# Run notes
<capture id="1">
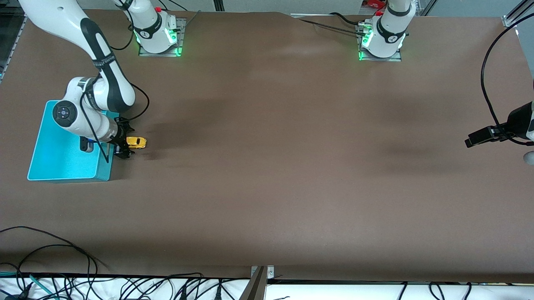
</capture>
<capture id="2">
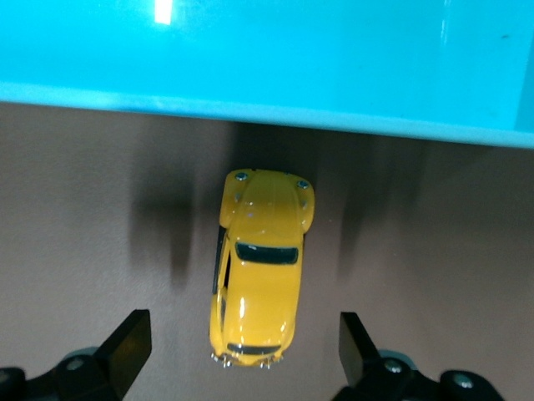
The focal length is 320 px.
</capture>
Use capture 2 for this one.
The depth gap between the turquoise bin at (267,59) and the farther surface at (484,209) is 0.028 meters.
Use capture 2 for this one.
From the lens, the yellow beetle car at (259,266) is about 0.141 meters away.
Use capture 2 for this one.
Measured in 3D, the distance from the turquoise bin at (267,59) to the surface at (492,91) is 0.135 meters.
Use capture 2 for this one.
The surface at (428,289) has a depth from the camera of 0.204 meters.
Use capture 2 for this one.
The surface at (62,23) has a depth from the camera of 0.157 meters.
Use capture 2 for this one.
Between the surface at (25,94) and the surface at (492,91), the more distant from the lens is the surface at (492,91).
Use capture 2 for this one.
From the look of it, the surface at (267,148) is 0.178 meters from the camera.
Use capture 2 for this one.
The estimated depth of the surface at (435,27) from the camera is 0.180 meters.
